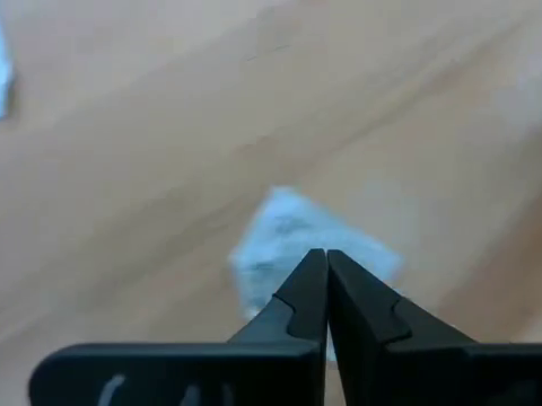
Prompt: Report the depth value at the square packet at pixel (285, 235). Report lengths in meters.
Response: 0.131

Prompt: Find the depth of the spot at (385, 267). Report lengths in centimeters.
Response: 13.2

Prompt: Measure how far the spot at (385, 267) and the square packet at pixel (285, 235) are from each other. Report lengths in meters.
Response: 0.039

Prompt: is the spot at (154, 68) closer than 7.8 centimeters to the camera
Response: no

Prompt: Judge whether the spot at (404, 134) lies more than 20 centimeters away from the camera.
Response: no

